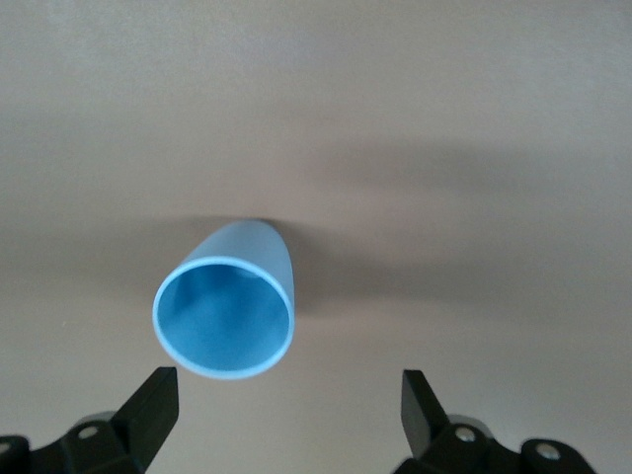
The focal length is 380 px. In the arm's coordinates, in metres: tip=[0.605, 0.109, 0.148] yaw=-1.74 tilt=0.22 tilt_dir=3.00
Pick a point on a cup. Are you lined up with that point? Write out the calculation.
Cup: at (226, 311)
Where the gripper would land: (301, 249)
Offset right in the image ≈ -0.055 m
Offset up in the image ≈ -0.033 m
Image right, in the arm's axes = (cos(yaw), sin(yaw)) = (cos(-1.74), sin(-1.74)) = (-0.168, -0.986)
Image up, in the arm's axes = (-sin(yaw), cos(yaw)) = (0.986, -0.168)
Move = offset right × image right + offset up × image up = -0.055 × (-0.168, -0.986) + (-0.033) × (0.986, -0.168) = (-0.023, 0.060) m
Target = tip + move = (0.605, 0.109) + (-0.023, 0.060) = (0.582, 0.169) m
Length of the move = √((-0.023)² + 0.060²) = 0.064 m
Lined up (within 0.02 m)? 0.064 ≥ 0.02, so no
